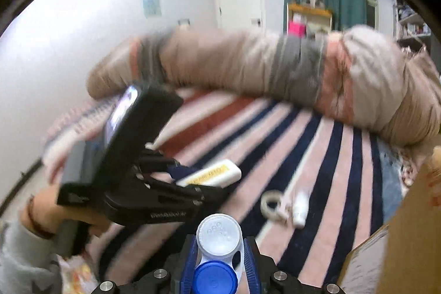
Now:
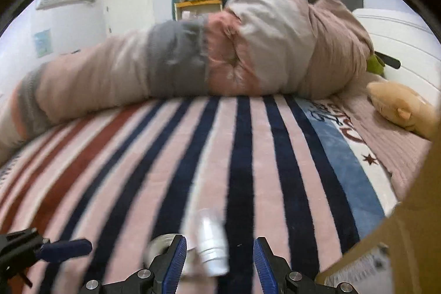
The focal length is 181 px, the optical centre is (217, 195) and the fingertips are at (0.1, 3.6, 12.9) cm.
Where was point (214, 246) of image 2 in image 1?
[301, 209]
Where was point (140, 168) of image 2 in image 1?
[259, 148]
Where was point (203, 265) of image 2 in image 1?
[293, 216]
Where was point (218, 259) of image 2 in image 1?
[301, 217]
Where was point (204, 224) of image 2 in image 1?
[298, 195]
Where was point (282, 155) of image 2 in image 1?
[353, 177]
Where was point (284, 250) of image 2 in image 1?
[336, 232]
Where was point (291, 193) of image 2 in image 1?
[351, 202]
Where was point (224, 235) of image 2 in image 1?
[307, 206]
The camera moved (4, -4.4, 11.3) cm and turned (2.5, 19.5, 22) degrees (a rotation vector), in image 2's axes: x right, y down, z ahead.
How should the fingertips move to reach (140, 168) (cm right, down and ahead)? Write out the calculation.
Match in image 1: (259, 148)
Lens distortion: too large to triangulate
Depth by eye ≈ 24.1 cm
Right of the camera ≈ -11.1 cm
Down from the camera ≈ -3.8 cm
From the fingertips = (right, down, depth) − fingertips = (-11.1, -3.8, 24.1) − (0.1, 3.6, 12.9) = (-11.2, -7.4, 11.2) cm
If I closed now, would that point be between the fingertips? no
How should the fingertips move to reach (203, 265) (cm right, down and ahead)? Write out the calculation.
Match in image 1: (293, 216)
Lens distortion: too large to triangulate
Depth by eye ≈ 14.6 cm
Right of the camera ≈ -1.2 cm
Down from the camera ≈ 6.0 cm
From the fingertips = (right, down, depth) − fingertips = (-1.2, 6.0, 14.6) − (0.1, 3.6, 12.9) = (-1.3, 2.4, 1.7) cm
If I closed now, would that point be between the fingertips? no
